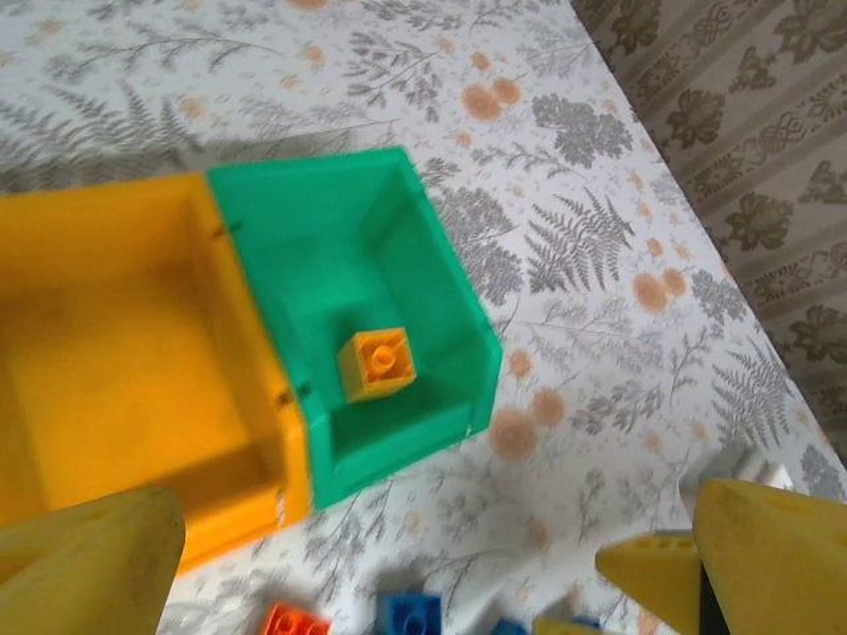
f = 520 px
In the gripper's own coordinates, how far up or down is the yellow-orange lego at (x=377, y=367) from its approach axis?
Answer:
down by 8.5 cm
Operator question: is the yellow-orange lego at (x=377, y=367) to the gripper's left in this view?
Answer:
yes
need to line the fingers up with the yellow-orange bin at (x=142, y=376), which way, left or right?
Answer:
left
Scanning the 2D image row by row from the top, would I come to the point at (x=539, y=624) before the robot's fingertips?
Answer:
no
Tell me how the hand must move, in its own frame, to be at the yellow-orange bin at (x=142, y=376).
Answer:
left by 16.0 cm, down by 8.0 cm, forward by 17.0 cm
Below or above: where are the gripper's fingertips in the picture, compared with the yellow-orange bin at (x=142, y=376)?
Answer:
below
